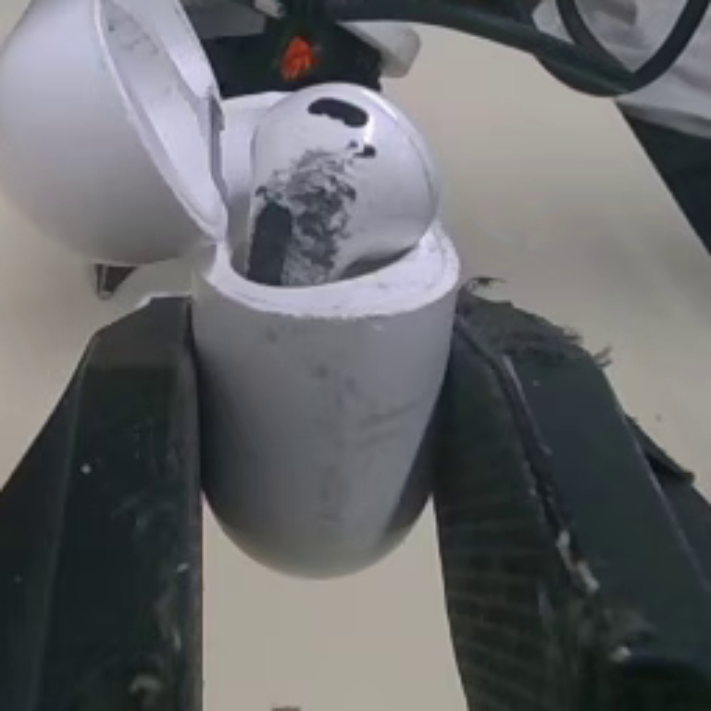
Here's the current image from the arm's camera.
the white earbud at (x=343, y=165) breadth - 0.5 inches
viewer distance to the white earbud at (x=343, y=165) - 3.1 inches
